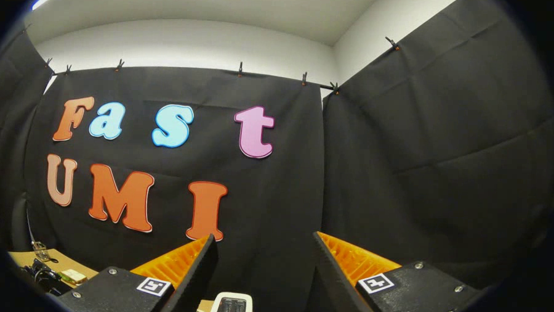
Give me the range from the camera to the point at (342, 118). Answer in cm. 91.0 centimetres
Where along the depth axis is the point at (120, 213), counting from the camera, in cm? 61.2 centimetres
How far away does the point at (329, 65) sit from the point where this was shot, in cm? 171.3 centimetres
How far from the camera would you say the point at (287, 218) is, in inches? 29.1 inches
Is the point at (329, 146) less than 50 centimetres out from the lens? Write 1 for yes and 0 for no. 0
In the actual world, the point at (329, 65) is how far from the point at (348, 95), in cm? 103.2 centimetres
